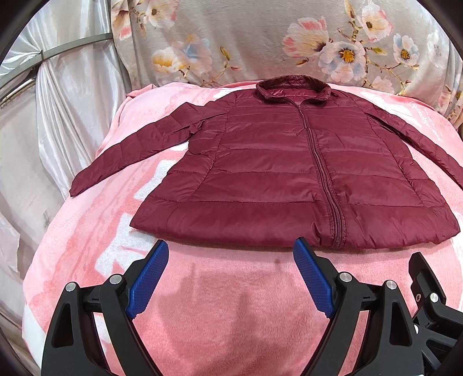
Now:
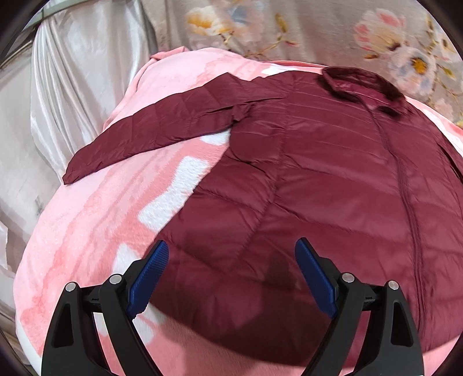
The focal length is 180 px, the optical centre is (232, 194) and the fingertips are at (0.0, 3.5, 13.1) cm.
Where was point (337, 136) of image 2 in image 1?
[260, 128]
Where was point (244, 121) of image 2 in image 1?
[197, 133]
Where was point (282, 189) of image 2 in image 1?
[217, 161]
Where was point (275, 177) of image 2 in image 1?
[213, 157]
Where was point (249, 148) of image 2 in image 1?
[199, 147]
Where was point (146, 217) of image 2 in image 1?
[139, 195]
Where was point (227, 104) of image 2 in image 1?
[186, 125]
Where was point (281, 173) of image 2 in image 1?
[217, 154]
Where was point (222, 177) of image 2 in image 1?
[182, 163]
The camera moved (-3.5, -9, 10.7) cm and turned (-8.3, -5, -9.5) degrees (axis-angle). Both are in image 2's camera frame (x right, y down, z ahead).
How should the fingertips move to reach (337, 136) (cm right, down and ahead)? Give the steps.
Match in image 1: (260, 128)
Lens distortion: too large to triangulate
Depth by eye ≈ 21.2 cm
Right of the camera ≈ 14.8 cm
Down from the camera ≈ -8.1 cm
From the fingertips = (right, down, depth) − fingertips = (14.8, -8.1, 21.2) − (0.0, 3.5, 13.1) = (14.8, -11.6, 8.1) cm
Would closing now pinch that exact spot? no
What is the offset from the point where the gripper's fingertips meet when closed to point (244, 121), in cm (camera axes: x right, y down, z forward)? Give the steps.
Match in image 1: (197, 133)
Lens distortion: too large to triangulate
Depth by eye ≈ 25.2 cm
Right of the camera ≈ 1.8 cm
Down from the camera ≈ -10.9 cm
From the fingertips = (right, down, depth) − fingertips = (1.8, -10.9, 25.2) − (0.0, 3.5, 13.1) = (1.8, -14.4, 12.1) cm
Would closing now pinch that exact spot? no
